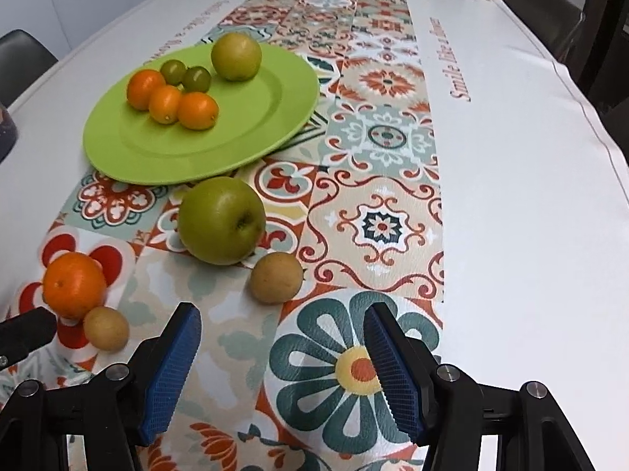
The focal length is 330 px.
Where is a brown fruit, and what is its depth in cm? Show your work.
Location: (276, 280)
Endpoints: (249, 278), (303, 278)
Span in pixels = 303 - 249 = 54 px
Actual span ≈ 2.8 cm
Distance from the camera = focal length * actual span / span in pixels = 330 * 2.8 / 54 = 17.1 cm
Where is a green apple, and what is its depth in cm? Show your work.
Location: (219, 215)
Endpoints: (186, 247), (256, 194)
Span in pixels = sqrt((256 - 186)^2 + (247 - 194)^2) = 88 px
Actual span ≈ 4.7 cm
Distance from the camera = focal length * actual span / span in pixels = 330 * 4.7 / 88 = 17.6 cm
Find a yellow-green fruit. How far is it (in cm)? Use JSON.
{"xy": [237, 54], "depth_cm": 27.2}
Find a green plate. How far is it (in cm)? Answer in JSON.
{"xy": [261, 112], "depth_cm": 26.8}
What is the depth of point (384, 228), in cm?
20.1
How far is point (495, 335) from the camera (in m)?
0.154
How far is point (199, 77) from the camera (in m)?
0.279
